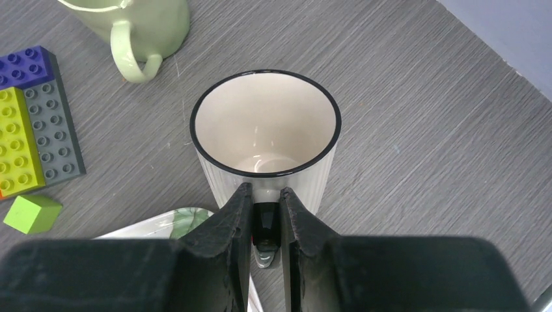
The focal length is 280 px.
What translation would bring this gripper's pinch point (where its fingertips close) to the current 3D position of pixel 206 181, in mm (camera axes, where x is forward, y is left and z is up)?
(112, 58, -2)

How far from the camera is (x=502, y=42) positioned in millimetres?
276

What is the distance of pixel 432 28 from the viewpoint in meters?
0.280

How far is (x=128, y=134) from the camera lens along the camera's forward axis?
0.268 meters

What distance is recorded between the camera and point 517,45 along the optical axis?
269mm

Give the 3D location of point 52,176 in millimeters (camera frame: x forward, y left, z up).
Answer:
(249, 197, -15)

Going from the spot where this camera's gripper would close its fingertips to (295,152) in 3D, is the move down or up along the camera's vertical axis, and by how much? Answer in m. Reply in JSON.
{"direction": "up", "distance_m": 0.023}

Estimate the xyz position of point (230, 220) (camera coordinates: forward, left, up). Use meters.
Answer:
(0.096, 0.014, -0.021)

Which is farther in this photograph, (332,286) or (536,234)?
(536,234)

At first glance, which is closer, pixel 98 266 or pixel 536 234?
pixel 98 266

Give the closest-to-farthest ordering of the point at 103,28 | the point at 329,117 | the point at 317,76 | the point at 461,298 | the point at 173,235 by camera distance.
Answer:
the point at 461,298
the point at 329,117
the point at 103,28
the point at 173,235
the point at 317,76

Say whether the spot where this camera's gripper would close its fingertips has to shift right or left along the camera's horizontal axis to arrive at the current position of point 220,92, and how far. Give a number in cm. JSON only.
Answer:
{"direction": "left", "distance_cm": 2.9}

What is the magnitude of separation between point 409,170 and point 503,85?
0.421 feet

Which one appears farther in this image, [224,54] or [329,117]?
[224,54]

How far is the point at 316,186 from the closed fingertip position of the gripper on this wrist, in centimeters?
3.1

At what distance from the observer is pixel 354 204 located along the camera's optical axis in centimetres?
25.8

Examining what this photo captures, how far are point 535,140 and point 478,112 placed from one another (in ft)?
0.192

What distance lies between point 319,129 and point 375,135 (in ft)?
0.388

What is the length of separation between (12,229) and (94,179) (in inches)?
3.39

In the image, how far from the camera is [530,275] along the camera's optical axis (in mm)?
249

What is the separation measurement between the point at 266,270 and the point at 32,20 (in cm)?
34.1

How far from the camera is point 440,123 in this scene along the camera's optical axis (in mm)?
267

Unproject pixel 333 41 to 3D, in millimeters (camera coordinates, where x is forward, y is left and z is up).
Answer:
(278, -60, 117)

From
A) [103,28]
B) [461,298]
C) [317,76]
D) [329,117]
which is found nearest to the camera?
[461,298]

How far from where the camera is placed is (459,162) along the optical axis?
26.2 centimetres

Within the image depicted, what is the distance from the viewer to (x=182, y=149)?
26.5 centimetres

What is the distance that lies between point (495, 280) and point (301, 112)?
15.6 cm
